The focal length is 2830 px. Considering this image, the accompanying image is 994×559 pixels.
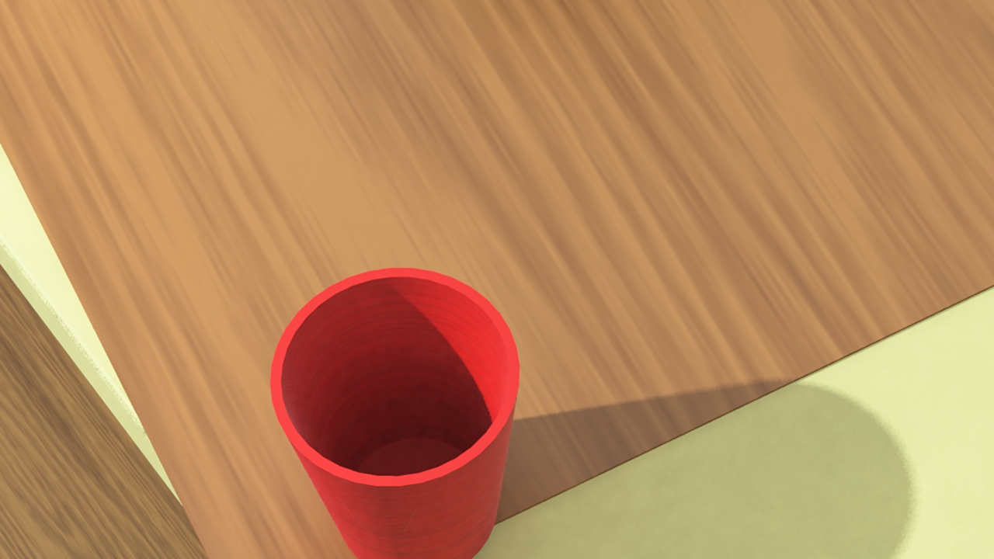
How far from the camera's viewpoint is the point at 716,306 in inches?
34.46

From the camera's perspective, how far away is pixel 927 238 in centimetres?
88.4

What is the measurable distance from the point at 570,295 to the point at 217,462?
0.12 metres

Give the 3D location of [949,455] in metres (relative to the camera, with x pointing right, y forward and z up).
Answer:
(0.135, 0.846, -0.053)

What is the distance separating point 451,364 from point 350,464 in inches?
1.97

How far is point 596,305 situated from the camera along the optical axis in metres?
0.88

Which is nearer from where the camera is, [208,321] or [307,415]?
[307,415]

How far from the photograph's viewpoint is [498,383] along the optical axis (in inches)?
31.31

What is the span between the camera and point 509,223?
35.22 inches

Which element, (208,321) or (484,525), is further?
(208,321)

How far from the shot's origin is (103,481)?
70.86 inches

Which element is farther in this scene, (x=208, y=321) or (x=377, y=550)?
(x=208, y=321)

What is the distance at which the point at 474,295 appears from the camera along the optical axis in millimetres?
787

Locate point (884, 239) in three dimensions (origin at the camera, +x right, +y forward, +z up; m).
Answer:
(0.121, 0.885, 0.012)

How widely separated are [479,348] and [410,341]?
2.5 centimetres

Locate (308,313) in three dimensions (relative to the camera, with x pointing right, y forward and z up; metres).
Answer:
(-0.052, 0.787, -0.009)

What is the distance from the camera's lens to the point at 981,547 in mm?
830

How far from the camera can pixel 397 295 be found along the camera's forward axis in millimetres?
798

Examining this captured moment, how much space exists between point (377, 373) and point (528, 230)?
92 millimetres

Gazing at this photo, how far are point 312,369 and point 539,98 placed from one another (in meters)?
0.16
